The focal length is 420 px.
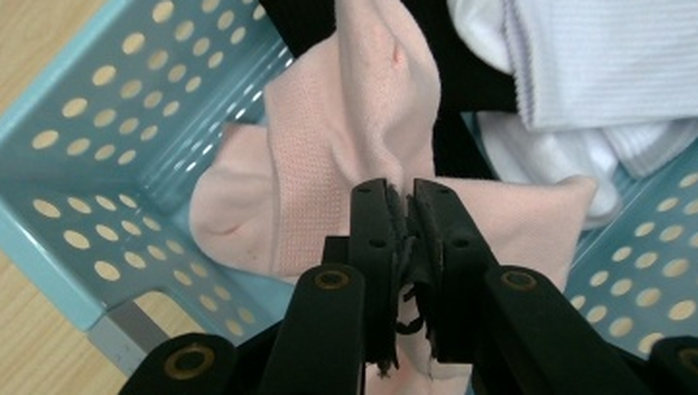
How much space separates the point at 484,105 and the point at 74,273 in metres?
0.165

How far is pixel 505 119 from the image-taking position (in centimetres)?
19.1

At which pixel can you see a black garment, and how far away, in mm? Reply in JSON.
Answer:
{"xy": [457, 68], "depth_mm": 180}

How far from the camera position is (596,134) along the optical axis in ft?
0.646

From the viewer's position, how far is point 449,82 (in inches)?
7.11

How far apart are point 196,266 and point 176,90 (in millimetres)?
79

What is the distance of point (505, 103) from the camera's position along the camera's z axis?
0.179m

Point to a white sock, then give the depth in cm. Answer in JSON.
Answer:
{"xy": [621, 49], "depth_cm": 17.5}

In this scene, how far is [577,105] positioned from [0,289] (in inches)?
11.67

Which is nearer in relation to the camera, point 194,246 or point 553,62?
point 553,62

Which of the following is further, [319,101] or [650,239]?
[650,239]

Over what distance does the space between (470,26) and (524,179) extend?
0.246ft

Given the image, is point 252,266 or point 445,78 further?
point 252,266

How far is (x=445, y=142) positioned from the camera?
0.659 feet

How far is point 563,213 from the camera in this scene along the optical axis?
14.3 centimetres

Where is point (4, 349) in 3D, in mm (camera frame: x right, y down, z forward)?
(-177, 78, 222)

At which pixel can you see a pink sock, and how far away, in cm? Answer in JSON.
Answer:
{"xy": [341, 146], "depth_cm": 12.2}

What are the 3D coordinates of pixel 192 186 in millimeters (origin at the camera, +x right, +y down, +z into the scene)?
(-79, -5, 214)

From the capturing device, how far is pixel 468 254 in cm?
7.5

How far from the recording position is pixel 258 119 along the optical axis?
0.696ft
